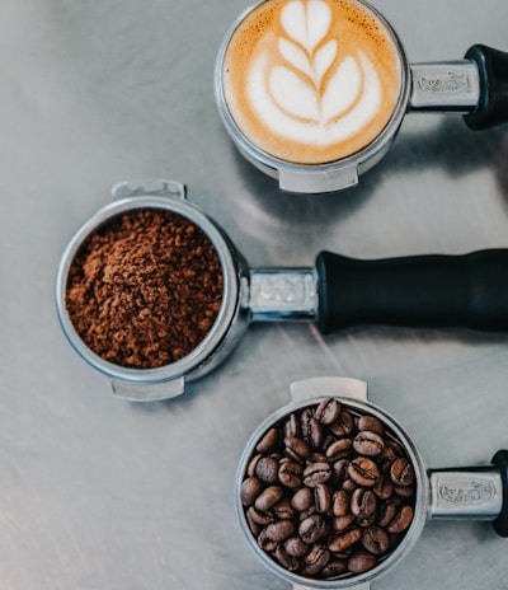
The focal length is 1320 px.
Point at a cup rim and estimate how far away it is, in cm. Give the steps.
Location: (219, 323)
Edges: (153, 196), (154, 383)
Size in the image = √((154 − 153)² + (383 − 196)²) = 187 px
Physical size ≈ 6.8 cm
Depth = focal length × physical size ÷ size in the image = 1320 × 6.8 ÷ 187 = 48.0 cm
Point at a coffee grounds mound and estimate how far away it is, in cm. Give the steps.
Location: (145, 289)
Edges: (97, 354), (193, 224)
Size in the image = √((193 − 97)² + (354 − 224)²) = 162 px
Physical size ≈ 5.8 cm
Depth = focal length × physical size ÷ size in the image = 1320 × 5.8 ÷ 162 = 47.3 cm
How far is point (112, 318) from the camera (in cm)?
47.4
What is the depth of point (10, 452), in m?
0.510
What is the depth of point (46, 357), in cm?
51.3
